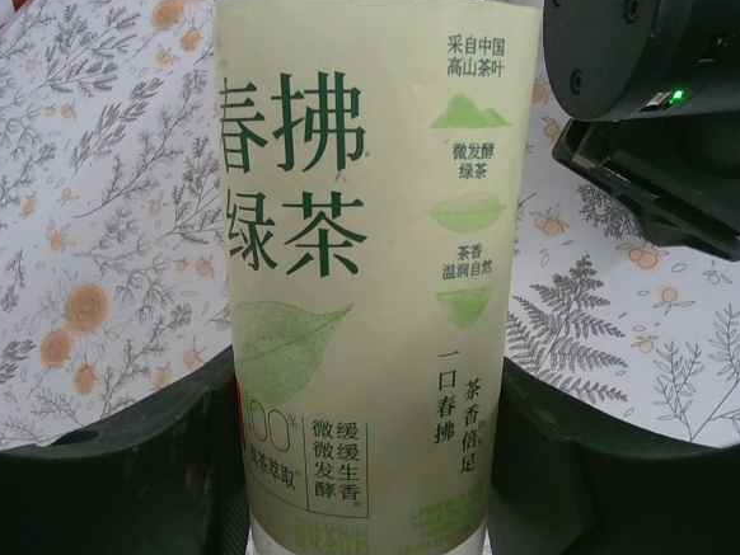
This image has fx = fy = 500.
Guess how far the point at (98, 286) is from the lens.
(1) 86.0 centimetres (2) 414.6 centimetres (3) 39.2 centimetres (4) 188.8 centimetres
3
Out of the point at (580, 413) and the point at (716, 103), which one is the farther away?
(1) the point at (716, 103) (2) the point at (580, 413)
1
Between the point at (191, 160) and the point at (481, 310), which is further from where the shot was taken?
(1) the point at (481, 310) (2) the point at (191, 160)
2
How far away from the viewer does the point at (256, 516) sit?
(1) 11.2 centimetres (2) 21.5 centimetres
1
